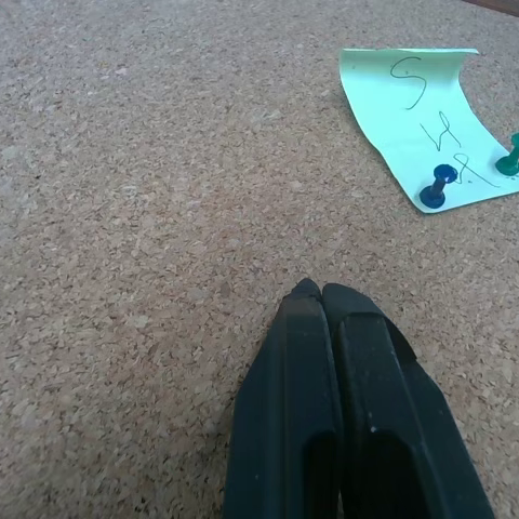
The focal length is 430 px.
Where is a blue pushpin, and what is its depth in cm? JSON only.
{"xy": [438, 186], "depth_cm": 12.6}
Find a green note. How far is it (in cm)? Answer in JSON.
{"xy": [427, 124], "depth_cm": 15.6}
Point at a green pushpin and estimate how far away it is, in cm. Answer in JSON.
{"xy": [515, 154], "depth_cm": 13.9}
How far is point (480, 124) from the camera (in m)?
0.16
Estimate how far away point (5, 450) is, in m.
0.08
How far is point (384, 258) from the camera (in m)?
0.12
